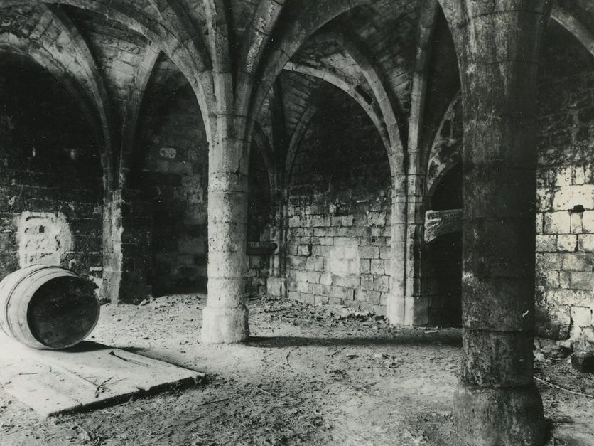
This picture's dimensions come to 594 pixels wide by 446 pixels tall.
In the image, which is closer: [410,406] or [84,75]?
[410,406]

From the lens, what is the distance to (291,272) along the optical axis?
422 inches

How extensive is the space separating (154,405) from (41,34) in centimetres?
690

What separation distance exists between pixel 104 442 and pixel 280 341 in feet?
10.9

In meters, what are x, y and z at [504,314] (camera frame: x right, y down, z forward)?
(1.34, 0.59, 2.86)

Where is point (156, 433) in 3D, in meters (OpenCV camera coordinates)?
(-1.01, 1.51, 3.19)

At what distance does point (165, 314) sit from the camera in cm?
802

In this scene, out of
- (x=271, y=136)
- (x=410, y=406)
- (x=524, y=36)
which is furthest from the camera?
(x=271, y=136)

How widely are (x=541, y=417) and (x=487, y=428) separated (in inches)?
16.2

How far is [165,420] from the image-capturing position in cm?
342

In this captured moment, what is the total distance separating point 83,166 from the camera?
29.8 ft

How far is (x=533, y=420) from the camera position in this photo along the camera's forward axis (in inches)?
113

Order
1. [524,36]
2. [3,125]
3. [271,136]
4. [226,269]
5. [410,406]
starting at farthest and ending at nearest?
[271,136], [3,125], [226,269], [410,406], [524,36]

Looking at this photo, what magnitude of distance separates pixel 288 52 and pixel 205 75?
1.15m

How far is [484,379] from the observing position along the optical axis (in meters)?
2.89

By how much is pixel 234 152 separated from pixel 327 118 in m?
4.43

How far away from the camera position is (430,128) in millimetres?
7480

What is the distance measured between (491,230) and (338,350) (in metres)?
3.37

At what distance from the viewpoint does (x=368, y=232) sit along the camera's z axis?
8936mm

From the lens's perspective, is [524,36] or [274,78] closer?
[524,36]

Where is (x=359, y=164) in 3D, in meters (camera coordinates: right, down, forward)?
(1.29, -1.20, 9.15)

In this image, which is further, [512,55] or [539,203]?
[539,203]

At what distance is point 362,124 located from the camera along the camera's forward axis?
30.0 feet
